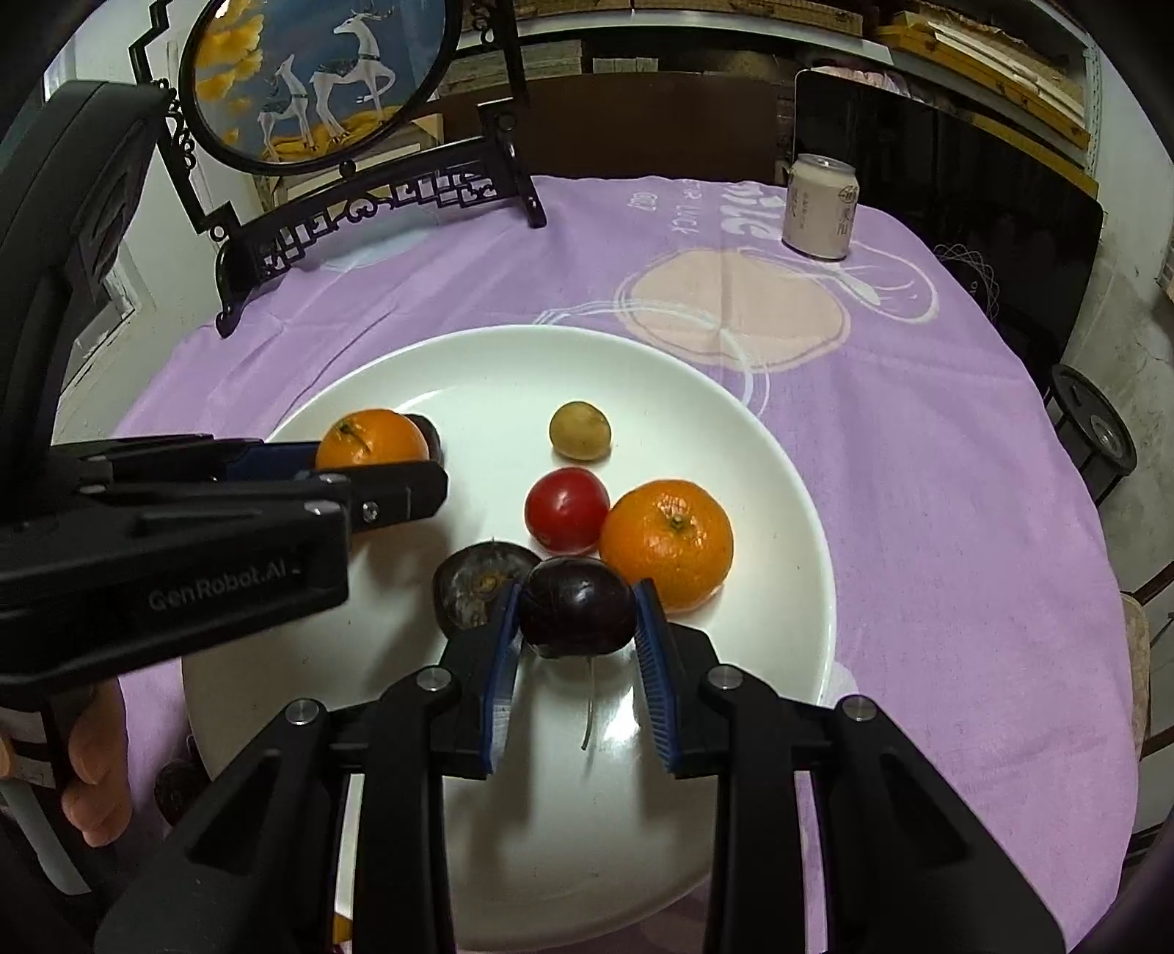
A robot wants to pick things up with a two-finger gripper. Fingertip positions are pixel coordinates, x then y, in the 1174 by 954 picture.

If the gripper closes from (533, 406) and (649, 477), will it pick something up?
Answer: Yes

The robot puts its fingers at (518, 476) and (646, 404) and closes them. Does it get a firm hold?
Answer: No

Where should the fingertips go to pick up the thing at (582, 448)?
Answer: [[522, 454], [639, 427]]

